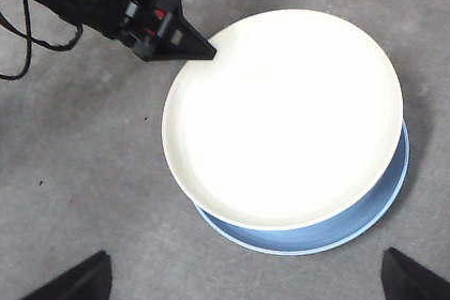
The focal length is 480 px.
Scanning the photo from its right edge to its left, does the centre come after or before the blue plate at <366, 205>?
After
Would the blue plate at <366, 205> sit on the right once the photo is rotated through 180 degrees?
No
